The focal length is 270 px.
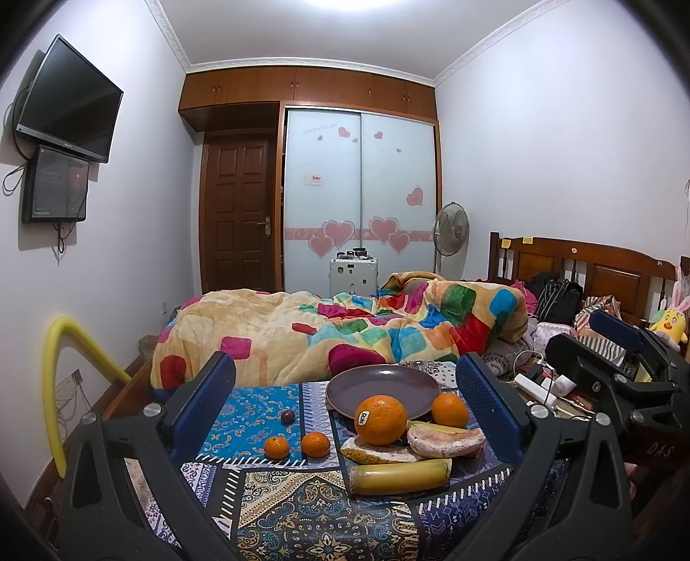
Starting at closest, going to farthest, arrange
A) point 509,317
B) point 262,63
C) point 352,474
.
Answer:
point 352,474 < point 509,317 < point 262,63

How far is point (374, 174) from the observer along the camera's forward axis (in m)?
2.270

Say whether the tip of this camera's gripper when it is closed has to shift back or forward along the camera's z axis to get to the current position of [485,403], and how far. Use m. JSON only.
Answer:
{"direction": "back", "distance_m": 0.048}

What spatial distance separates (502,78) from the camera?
4.235ft

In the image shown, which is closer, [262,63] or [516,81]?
[516,81]

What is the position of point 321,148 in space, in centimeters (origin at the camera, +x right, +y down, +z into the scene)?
(-21.4, -114.7, 215.1)

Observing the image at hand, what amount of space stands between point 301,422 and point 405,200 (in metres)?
2.296

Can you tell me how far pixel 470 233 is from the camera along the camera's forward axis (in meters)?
2.027

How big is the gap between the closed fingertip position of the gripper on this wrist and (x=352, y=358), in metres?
0.539

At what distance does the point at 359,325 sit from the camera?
35.39 inches

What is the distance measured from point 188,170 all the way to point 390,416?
296.0cm

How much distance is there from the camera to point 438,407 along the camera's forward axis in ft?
1.051

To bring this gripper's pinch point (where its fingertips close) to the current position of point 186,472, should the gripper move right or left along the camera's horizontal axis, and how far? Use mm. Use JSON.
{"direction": "left", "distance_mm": 197}

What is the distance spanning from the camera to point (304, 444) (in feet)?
0.939

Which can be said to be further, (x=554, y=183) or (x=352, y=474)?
(x=554, y=183)

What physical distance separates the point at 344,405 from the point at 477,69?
2.531 metres

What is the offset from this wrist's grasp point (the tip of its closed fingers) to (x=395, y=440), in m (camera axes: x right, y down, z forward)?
(0.063, 0.170, 0.154)

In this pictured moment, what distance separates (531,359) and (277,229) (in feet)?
6.589

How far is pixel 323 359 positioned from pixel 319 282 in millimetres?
1691

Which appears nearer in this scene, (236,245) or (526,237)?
(526,237)

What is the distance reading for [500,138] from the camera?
4.945ft

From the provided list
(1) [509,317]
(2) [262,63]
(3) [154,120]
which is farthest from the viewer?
(2) [262,63]

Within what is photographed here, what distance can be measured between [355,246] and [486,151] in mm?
1395

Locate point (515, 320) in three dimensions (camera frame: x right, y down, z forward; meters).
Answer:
(0.600, 0.151, 0.789)

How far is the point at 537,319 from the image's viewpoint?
3.308ft

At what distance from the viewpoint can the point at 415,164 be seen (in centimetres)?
232.3

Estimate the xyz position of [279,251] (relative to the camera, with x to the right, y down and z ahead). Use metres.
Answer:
(-0.565, -0.222, 2.189)
